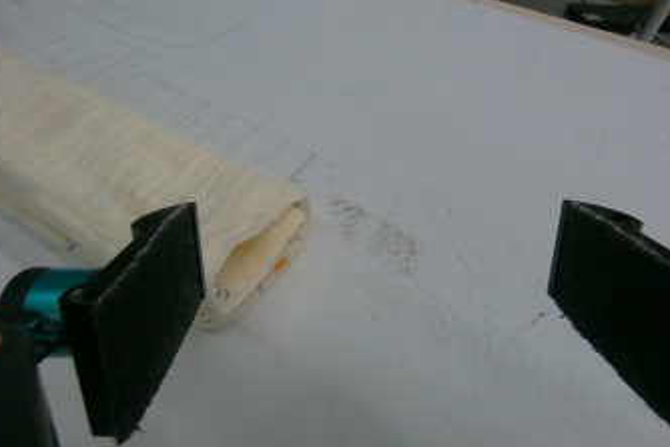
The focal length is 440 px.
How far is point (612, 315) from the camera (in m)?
0.081
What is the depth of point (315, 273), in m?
0.185
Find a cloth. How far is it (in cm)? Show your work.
Pixel: (51, 151)
Opposite edges: (50, 240), (117, 103)
Size in the image = sqrt((117 - 50)^2 + (240 - 103)^2) = 153 px
Real size ≈ 7.2 cm
Depth = focal length * real size / size in the image = 440 * 7.2 / 153 = 20.7 cm
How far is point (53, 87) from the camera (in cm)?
22.3
